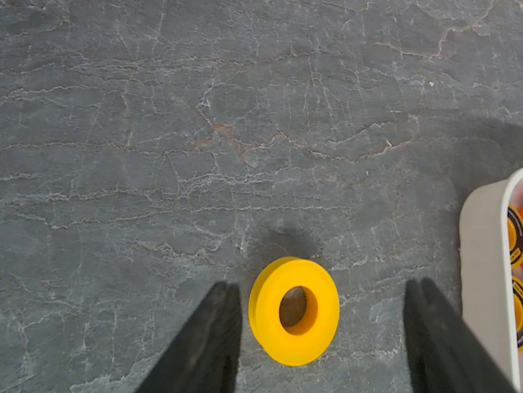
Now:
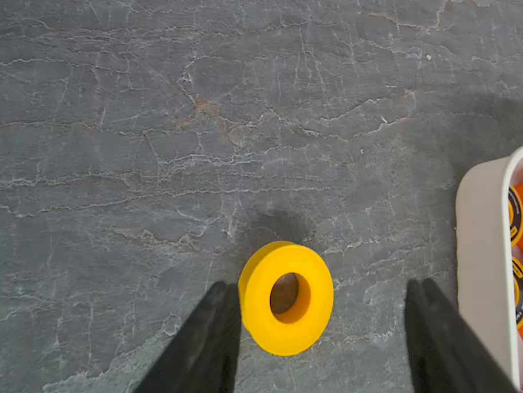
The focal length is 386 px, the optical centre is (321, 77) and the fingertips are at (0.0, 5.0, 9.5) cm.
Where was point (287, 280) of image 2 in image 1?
[296, 293]
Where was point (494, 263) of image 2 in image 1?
[495, 281]
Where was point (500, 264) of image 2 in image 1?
[501, 282]
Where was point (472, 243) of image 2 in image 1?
[474, 263]
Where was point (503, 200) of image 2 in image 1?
[502, 220]
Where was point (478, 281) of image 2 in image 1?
[481, 300]
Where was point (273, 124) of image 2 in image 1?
[283, 146]
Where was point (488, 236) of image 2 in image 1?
[489, 256]
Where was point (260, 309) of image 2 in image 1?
[269, 321]
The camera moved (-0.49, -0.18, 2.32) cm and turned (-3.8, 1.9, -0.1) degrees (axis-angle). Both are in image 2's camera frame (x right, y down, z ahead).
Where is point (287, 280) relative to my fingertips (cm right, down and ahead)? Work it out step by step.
Same point in image 1: (296, 293)
Lens distortion: small
With the camera's turn undone = (296, 293) rotated by (3.8, -1.9, 0.1) degrees = (284, 261)
Parallax in y = 261 - 280 = -19 px
Pixels from centre = 261 - 77 = 184 px
Depth = (focal length * move down - pixels from centre * move ahead) / parallax = (386 * (-0.18) - 184 * 2.32) / (-19) = (-69.48 - 426.88) / (-19) = -496.36 / (-19) = 26.1 cm
Right of the camera ≈ -2.3 cm
Down from the camera ≈ 12.8 cm
Offset = (right, down, depth) - fingertips = (-2.3, 12.8, 26.1) - (0.0, 5.0, 9.5) = (-2.3, 7.8, 16.6) cm
Is that point where the fingertips would close? no
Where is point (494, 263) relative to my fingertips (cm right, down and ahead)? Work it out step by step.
Same point in image 1: (495, 281)
Lens distortion: small
With the camera's turn undone = (495, 281) rotated by (3.8, -1.9, 0.1) degrees = (474, 247)
Parallax in x = 474 - 494 = -20 px
Pixels from centre = 474 - 321 = 153 px
Depth = (focal length * move right - pixels from centre * move ahead) / parallax = (386 * (-0.49) - 153 * 2.32) / (-20) = (-189.14 - 354.96) / (-20) = -544.1 / (-20) = 27.2 cm
Right of the camera ≈ 12.2 cm
Down from the camera ≈ 12.2 cm
Offset = (right, down, depth) - fingertips = (12.2, 12.2, 27.2) - (0.0, 5.0, 9.5) = (12.2, 7.2, 17.7) cm
Is that point where the fingertips would close? no
